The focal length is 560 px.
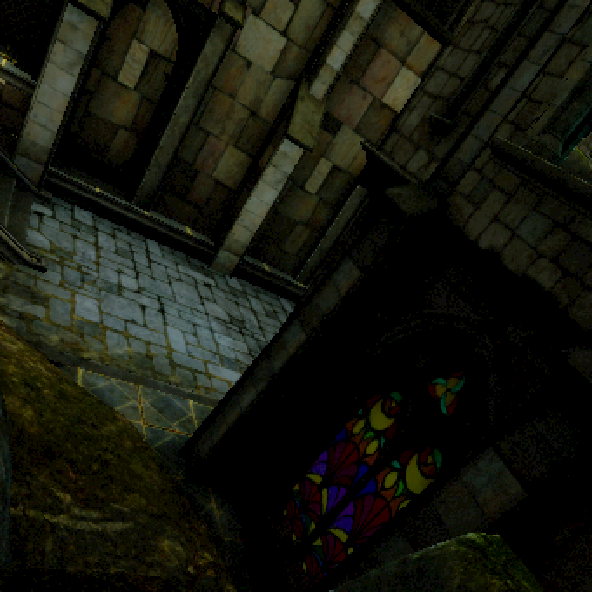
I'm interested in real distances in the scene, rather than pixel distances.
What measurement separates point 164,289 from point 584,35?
1044cm

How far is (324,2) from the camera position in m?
16.1

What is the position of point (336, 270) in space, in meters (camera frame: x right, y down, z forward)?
(0.54, -0.28, 7.82)

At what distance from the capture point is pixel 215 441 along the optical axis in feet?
26.7

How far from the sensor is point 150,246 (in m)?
16.3

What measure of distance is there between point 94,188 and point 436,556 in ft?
51.7

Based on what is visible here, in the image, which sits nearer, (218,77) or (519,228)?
(519,228)

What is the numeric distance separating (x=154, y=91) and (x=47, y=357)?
9125mm

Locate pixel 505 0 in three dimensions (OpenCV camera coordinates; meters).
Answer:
(2.59, -3.58, 7.96)

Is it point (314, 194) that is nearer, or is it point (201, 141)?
point (201, 141)

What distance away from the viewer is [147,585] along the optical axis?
1.85 meters

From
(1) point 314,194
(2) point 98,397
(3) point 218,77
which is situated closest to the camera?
(2) point 98,397

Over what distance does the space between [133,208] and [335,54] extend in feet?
22.4

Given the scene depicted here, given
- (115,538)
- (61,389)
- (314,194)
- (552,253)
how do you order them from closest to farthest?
1. (552,253)
2. (115,538)
3. (61,389)
4. (314,194)

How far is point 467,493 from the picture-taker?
4607 millimetres

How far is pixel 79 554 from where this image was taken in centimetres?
562

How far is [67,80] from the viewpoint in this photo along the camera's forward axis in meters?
14.1

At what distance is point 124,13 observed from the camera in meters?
14.7

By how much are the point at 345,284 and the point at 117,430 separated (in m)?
4.03

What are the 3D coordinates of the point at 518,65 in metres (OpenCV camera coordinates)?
(2.50, -2.53, 7.13)

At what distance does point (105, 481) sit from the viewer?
672 cm

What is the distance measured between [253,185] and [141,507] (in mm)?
11809

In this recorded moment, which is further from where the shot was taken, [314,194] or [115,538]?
[314,194]
